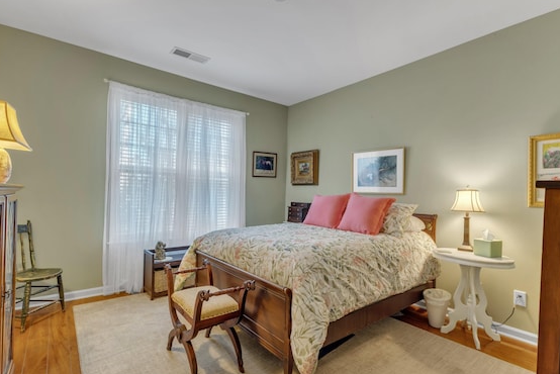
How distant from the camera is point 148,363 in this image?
1.98 meters

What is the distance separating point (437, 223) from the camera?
3.02 m

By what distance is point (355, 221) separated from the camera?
2.92 meters

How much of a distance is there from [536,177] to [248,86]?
3515 mm

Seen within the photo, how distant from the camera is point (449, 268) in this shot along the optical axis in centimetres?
295

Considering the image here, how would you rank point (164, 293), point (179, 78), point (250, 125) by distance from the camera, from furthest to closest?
1. point (250, 125)
2. point (179, 78)
3. point (164, 293)

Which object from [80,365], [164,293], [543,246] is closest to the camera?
[543,246]

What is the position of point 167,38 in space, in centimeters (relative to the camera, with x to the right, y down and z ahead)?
(-117, -153, 299)

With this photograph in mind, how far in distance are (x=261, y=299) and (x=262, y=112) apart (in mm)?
3418

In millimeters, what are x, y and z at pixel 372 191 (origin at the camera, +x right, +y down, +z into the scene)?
(1210, 63, 3663)

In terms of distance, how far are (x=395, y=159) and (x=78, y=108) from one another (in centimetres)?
368

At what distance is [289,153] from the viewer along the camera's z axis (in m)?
5.01

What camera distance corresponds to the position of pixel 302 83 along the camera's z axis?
407 centimetres

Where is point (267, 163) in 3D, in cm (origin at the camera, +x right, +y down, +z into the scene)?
(-21, -40, 476)

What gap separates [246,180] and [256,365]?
292 cm

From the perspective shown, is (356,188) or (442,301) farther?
(356,188)

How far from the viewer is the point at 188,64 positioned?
3.53 metres

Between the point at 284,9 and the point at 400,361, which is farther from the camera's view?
the point at 284,9

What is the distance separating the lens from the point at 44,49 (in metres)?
2.99

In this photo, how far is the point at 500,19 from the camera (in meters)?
2.52

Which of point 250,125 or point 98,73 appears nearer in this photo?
point 98,73

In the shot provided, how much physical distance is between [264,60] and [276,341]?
2970 mm

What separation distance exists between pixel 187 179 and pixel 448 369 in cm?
338
